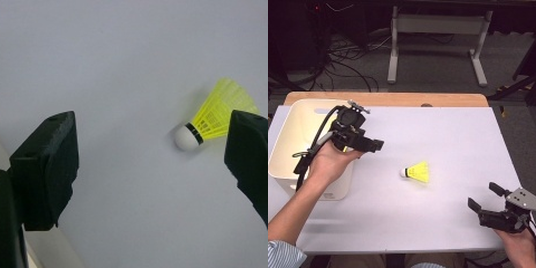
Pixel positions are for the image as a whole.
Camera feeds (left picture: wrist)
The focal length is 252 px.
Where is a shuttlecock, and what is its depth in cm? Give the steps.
Position in the image: (214, 116)
Edges: (175, 140), (246, 91)
Span in the image = √((246 − 175)² + (140 − 91)²) = 86 px
Actual span ≈ 8.5 cm
Depth = focal length × actual span / span in the image = 252 × 8.5 / 86 = 24.9 cm
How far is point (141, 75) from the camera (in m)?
0.301
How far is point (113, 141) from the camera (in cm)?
27.2
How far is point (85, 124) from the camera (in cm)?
27.3
